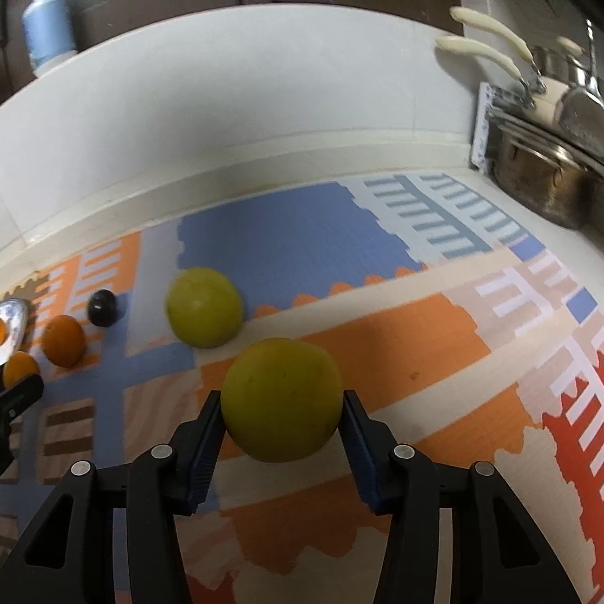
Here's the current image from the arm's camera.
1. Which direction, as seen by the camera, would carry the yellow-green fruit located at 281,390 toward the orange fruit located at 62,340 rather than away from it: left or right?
left
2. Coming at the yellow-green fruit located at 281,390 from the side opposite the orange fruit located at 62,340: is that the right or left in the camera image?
right
